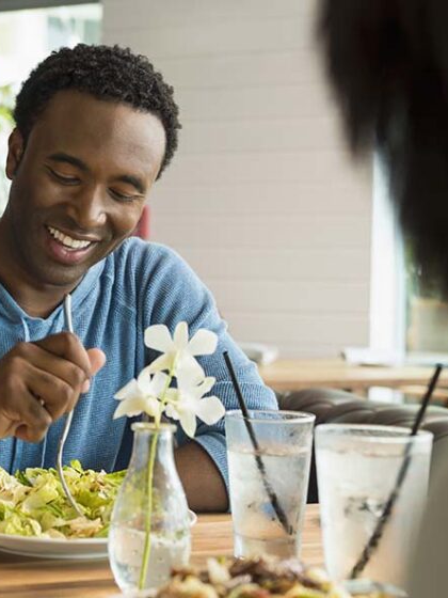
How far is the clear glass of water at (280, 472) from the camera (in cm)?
115.1
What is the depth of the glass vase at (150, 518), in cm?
102.1
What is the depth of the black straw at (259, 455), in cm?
114.7
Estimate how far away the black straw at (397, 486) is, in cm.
98.1
